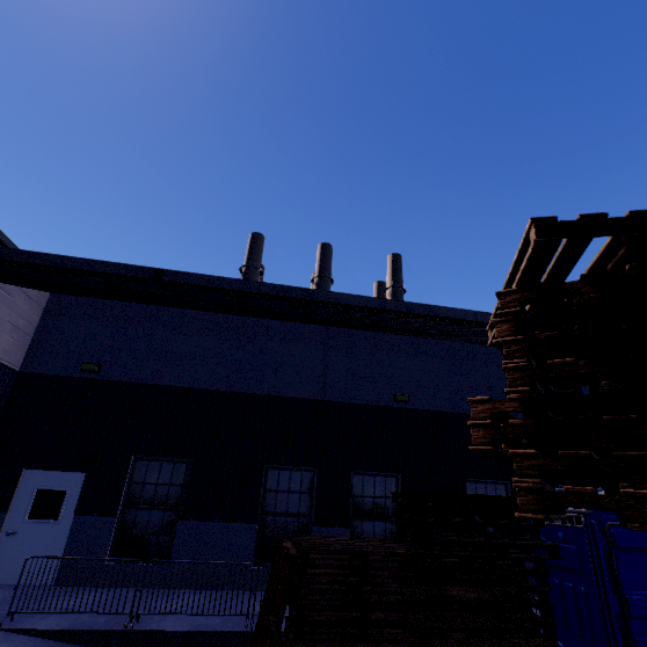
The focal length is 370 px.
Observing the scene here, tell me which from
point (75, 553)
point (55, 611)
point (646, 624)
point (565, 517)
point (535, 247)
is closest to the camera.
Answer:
point (535, 247)

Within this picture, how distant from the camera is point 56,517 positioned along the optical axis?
9.26m

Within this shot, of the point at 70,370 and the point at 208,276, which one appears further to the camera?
the point at 70,370

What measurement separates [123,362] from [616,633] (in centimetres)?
1206

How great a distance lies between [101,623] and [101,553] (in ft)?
9.83

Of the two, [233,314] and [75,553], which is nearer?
[75,553]

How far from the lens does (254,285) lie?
5.72m

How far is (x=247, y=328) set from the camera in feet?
39.4

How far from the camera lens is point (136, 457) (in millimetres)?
10121

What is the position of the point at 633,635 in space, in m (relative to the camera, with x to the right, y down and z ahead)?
(4.33, 4.36, 4.86)

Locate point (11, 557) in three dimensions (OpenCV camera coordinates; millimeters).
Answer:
(-7389, 5557, 8796)

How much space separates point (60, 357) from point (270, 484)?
7.01 m

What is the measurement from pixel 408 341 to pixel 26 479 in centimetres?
1145

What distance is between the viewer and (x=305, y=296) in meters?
5.79

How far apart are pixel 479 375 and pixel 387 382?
10.9 feet

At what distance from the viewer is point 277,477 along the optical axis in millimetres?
10390

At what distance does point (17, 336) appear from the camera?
1037cm

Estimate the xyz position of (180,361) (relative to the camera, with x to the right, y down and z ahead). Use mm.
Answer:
(-4282, 1158, 11260)

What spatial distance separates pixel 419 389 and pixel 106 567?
969cm

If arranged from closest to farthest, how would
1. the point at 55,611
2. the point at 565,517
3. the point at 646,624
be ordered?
the point at 565,517 → the point at 646,624 → the point at 55,611

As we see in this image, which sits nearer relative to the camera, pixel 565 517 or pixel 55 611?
pixel 565 517

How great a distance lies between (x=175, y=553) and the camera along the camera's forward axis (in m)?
9.18

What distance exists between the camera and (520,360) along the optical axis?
2788 millimetres
